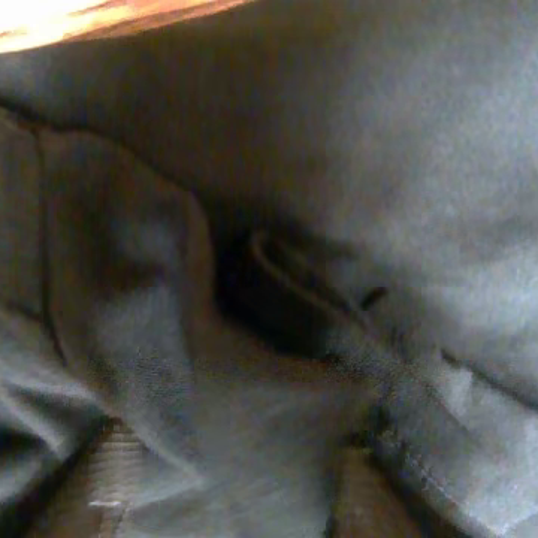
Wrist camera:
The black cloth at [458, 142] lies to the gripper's right.
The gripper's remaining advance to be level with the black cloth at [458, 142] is 1.5 in.
